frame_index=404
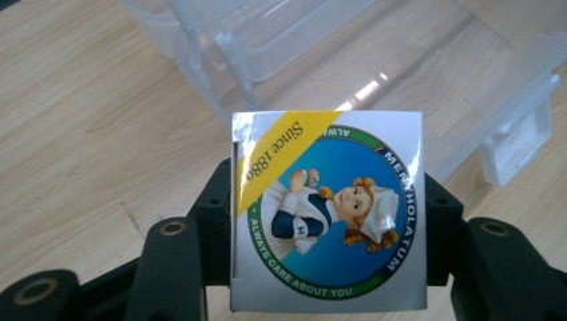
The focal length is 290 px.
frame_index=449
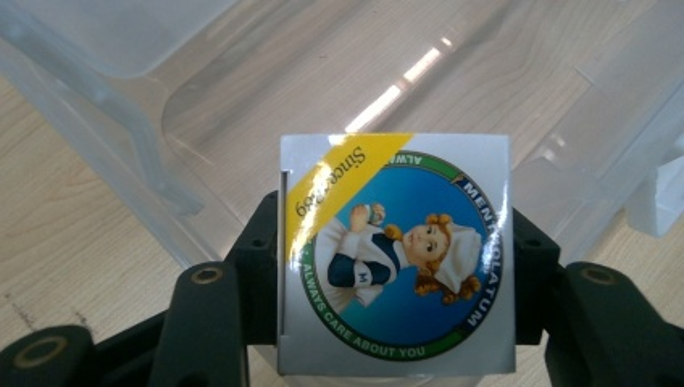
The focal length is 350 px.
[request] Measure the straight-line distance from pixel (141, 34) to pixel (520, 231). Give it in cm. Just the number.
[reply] 23.0
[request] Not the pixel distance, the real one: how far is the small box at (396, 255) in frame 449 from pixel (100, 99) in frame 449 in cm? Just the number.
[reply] 20.8
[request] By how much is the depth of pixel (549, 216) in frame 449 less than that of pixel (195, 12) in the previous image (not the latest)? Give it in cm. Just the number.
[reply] 11.7
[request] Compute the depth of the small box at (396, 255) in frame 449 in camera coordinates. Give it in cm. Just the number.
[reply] 7.0
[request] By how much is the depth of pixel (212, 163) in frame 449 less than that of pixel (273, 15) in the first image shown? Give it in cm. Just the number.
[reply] 12.3
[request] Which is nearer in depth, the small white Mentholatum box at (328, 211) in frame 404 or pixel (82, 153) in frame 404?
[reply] small white Mentholatum box at (328, 211) in frame 404
